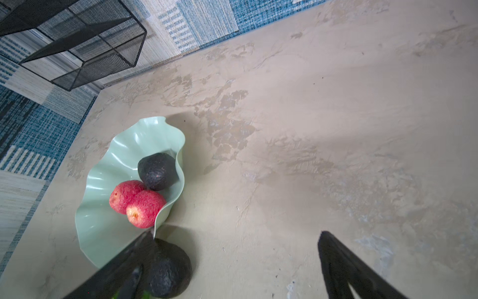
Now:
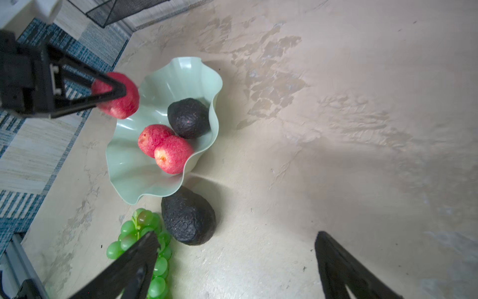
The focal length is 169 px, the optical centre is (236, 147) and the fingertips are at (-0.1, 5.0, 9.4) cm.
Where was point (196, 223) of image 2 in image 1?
[171, 274]
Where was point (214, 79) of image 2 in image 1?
[178, 134]
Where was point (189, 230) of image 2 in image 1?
[165, 283]
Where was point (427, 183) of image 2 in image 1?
[348, 199]
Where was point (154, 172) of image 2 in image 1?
[126, 230]
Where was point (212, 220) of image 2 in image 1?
[187, 268]
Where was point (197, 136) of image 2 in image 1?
[168, 186]
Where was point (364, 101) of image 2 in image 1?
[299, 139]
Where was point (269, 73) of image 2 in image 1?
[226, 121]
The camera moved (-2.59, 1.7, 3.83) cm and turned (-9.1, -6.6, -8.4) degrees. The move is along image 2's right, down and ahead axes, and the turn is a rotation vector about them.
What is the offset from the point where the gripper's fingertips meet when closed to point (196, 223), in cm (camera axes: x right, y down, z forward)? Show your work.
In image 1: (171, 274)
Lens distortion: small
Corrected for the turn = (171, 274) rotated by (9.1, 6.6, 8.4) degrees = (184, 225)
Shift in x = 184 - 196 = -12 px
Pixels from centre = 184 - 236 = -52 px
Depth = (focal length * move right - pixels from centre * move ahead) / shift = (169 * (-2.59) - (-52) * 3.83) / (-12) = (-437.71 - (-199.16)) / (-12) = -238.55 / (-12) = 19.9 cm
Right of the camera ≈ -4.7 cm
Down from the camera ≈ 8.4 cm
Offset = (right, down, depth) - fingertips = (-4.7, 8.4, 19.9) - (-0.1, 5.0, 9.4) = (-4.6, 3.4, 10.5) cm
Would the fingertips close on that exact spot? no
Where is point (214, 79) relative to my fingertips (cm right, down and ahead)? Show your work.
In image 1: (178, 134)
Lens distortion: small, but non-square pixels can throw off triangulation
Depth by eye ≈ 24.5 cm
Right of the camera ≈ -3.2 cm
Down from the camera ≈ -9.3 cm
Offset = (right, down, depth) - fingertips = (-3.2, -9.3, 24.5) - (-0.1, 5.0, 9.4) = (-3.1, -14.3, 15.1) cm
Would the fingertips close on that exact spot? no
